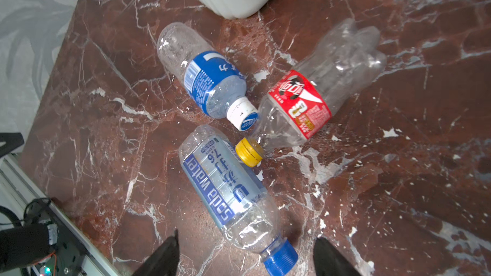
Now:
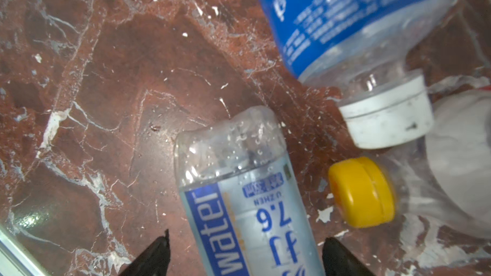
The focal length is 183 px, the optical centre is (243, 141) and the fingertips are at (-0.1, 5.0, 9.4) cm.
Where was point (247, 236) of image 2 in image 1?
[207, 168]
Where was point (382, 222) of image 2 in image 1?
[258, 162]
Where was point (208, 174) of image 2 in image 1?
[189, 153]
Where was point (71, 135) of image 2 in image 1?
[138, 189]
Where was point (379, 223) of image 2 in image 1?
[257, 162]
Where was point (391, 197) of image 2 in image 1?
[253, 149]
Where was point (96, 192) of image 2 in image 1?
[151, 216]
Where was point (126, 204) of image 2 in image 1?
[166, 216]
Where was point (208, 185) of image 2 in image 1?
[189, 156]
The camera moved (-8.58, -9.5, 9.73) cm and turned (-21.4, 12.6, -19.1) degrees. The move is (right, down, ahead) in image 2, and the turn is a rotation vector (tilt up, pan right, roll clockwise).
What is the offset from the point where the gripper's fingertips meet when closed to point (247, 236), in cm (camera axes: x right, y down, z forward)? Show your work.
In image 1: (207, 168)
Lens distortion: small
Without the rotation = (207, 168) rotated by (21.4, -12.6, 19.1) degrees = (165, 77)
Parallax in y = 77 - 236 = -159 px
Pixels from centre = 77 - 141 = -64 px
Depth = (focal length * move down - pixels from centre * move ahead) / parallax = (183 * (-9.5) - (-64) * 9.73) / (-159) = (-1738.5 - (-622.72)) / (-159) = -1115.78 / (-159) = 7.0 cm
Right of the camera ~ 0.1 cm
Down from the camera ~ 3.4 cm
From the fingertips = (right, down, depth) - fingertips = (0.1, 3.4, 7.0) - (-0.1, 5.0, 9.4) = (0.2, -1.6, -2.4) cm
Between the fingers? no
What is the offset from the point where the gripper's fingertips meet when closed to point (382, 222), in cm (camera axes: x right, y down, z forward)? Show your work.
In image 1: (258, 162)
Lens distortion: small
Without the rotation = (258, 162) rotated by (21.4, -12.6, 19.1) degrees = (221, 90)
Parallax in x = 221 - 382 = -161 px
Pixels from centre = 221 - 243 = -22 px
Depth = (focal length * move right - pixels from centre * move ahead) / parallax = (183 * (-8.58) - (-22) * 9.73) / (-161) = (-1570.14 - (-214.06)) / (-161) = -1356.08 / (-161) = 8.4 cm
Right of the camera ~ 6.4 cm
Down from the camera ~ 3.5 cm
From the fingertips = (right, down, depth) - fingertips = (6.4, 3.5, 8.4) - (-0.1, 5.0, 9.4) = (6.5, -1.5, -1.0) cm
Between the fingers? no
